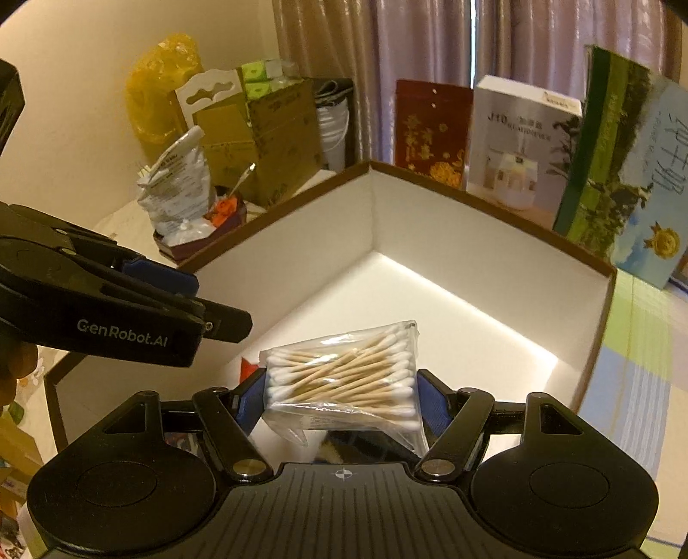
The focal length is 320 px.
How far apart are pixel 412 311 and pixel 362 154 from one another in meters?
1.36

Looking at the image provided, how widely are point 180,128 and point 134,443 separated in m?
1.33

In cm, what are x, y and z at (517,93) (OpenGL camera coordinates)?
(20.0, 23.5, -27.7)

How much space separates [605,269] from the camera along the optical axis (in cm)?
17.6

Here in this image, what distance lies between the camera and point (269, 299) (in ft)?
0.94

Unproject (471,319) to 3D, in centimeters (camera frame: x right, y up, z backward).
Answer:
(12.2, -2.2, -29.4)

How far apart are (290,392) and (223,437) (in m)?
0.06

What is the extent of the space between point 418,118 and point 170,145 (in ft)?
3.77

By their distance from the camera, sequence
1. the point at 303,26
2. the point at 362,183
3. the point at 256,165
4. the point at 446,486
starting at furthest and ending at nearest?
the point at 303,26 > the point at 256,165 > the point at 362,183 > the point at 446,486

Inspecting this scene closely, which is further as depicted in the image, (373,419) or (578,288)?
(578,288)

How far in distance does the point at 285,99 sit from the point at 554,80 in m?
0.98

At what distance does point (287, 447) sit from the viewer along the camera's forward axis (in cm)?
21.6

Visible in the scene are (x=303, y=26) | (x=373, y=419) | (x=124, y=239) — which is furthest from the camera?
(x=303, y=26)

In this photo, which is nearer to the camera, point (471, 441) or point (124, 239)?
point (471, 441)

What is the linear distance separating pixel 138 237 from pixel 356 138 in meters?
1.06

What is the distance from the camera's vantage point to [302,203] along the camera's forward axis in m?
0.26

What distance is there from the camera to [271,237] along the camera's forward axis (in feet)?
0.83

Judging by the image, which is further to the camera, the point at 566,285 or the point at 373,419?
the point at 566,285

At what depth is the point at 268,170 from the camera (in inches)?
38.41

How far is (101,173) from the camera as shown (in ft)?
3.38

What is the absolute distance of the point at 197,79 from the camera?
3.100ft

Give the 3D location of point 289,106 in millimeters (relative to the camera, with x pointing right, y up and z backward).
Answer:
(-189, 655, -957)

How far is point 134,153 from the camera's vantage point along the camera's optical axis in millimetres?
1115
